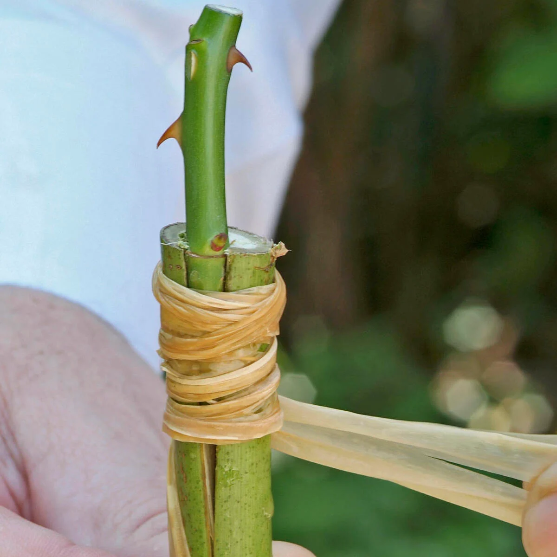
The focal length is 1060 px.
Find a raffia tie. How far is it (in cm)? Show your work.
Pixel: (219, 361)
Edges: (214, 293), (226, 442)
Span in pixels = √((226 - 214)² + (442 - 293)²) = 149 px
Real span ≈ 2.7 cm
Depth = focal length × real span / span in pixels = 1060 × 2.7 / 149 = 19.2 cm
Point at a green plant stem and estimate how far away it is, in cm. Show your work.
Pixel: (207, 142)
Edges: (205, 289), (209, 8)
Span in pixels = √((209 - 205)² + (289 - 8)²) = 281 px
Real span ≈ 4.7 cm
Depth = focal length × real span / span in pixels = 1060 × 4.7 / 281 = 17.7 cm
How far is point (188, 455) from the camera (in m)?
0.195
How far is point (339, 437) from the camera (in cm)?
21.4
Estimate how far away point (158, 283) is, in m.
0.190
